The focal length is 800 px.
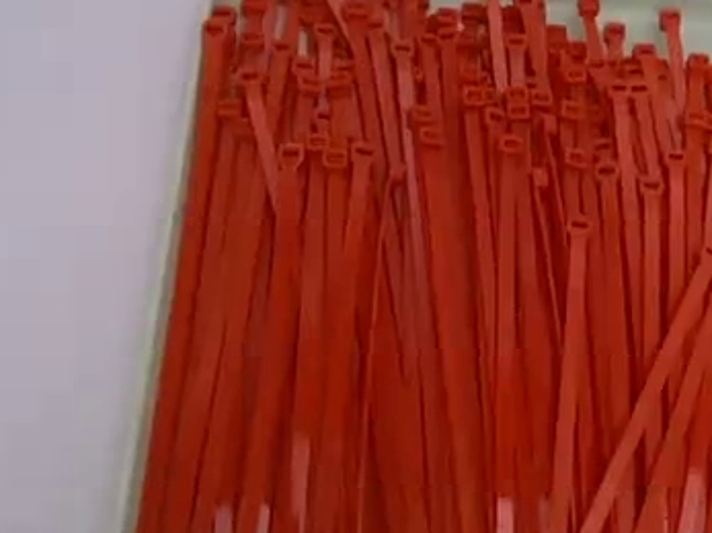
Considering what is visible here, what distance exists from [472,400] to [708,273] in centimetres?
9.9

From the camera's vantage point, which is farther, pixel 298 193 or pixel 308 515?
pixel 298 193

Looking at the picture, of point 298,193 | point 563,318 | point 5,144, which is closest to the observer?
point 563,318

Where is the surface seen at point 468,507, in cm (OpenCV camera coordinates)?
(3.6, 7.7, 25.2)

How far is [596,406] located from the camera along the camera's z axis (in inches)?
10.40

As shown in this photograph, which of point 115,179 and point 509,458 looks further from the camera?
point 115,179

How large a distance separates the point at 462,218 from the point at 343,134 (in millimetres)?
55

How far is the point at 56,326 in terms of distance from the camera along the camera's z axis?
0.288 metres

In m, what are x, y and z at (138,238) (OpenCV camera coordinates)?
(-0.076, -0.010, 0.302)

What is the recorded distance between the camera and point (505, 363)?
0.269 m

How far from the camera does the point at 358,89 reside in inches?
12.58

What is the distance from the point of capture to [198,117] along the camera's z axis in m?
0.316

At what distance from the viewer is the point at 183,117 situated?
1.040 feet

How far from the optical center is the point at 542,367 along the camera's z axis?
10.70 inches

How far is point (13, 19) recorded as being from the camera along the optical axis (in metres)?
0.345

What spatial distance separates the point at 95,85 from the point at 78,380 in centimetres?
12.0

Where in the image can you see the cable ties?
(509, 374)

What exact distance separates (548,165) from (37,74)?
20.0cm
